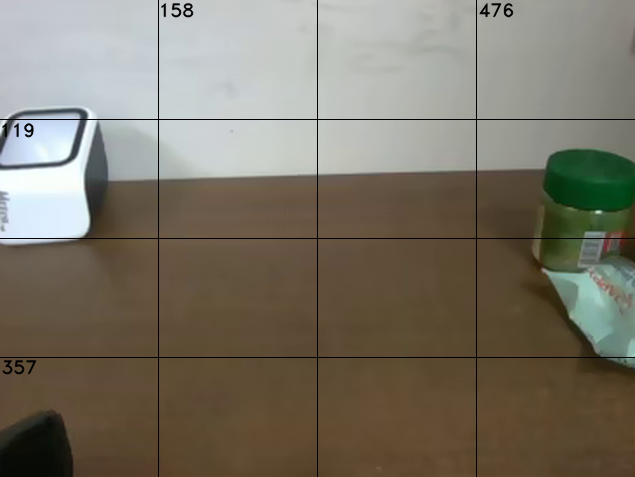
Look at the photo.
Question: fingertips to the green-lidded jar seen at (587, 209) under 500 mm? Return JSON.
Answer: {"answer": true}

